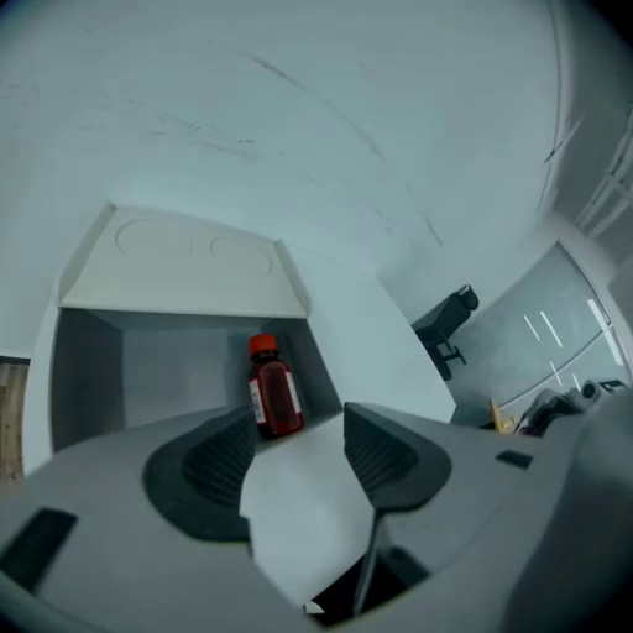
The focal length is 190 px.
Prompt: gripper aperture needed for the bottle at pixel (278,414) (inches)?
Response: I'd put it at 1.6 in.

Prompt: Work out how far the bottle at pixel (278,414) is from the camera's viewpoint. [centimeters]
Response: Around 15.0 cm.

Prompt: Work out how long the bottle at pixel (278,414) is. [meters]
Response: Probably 0.095 m.

